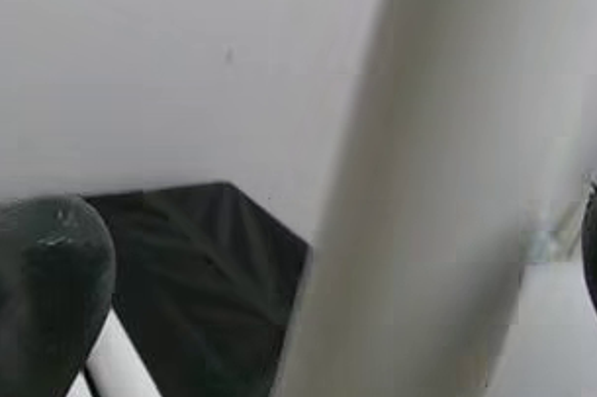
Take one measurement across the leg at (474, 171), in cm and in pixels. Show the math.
Physical span: about 2.4 cm
Endpoints: (347, 134), (550, 194)
Span in pixels = sqrt((550 - 347)^2 + (194 - 134)^2) = 212 px
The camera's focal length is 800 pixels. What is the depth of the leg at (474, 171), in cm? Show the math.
Distance = focal length * physical span / span in pixels = 800 * 2.4 / 212 = 9.1 cm
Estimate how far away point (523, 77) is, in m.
0.084
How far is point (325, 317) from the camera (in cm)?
9.7
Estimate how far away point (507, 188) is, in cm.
8.8
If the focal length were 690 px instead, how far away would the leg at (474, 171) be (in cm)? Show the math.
Distance = focal length * physical span / span in pixels = 690 * 2.4 / 212 = 7.8 cm
